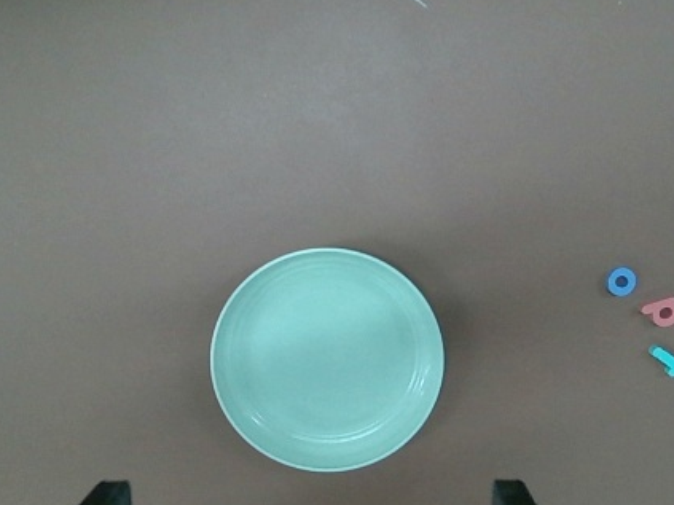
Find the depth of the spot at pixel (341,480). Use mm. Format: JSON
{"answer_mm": 566}
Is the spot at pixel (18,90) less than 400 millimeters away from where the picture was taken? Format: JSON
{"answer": false}
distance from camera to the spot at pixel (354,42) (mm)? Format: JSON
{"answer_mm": 509}
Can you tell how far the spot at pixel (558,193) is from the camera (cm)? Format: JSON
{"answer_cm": 52.6}
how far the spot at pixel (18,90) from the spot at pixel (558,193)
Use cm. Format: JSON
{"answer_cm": 46.2}
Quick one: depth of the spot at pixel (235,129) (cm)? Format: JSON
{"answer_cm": 52.0}
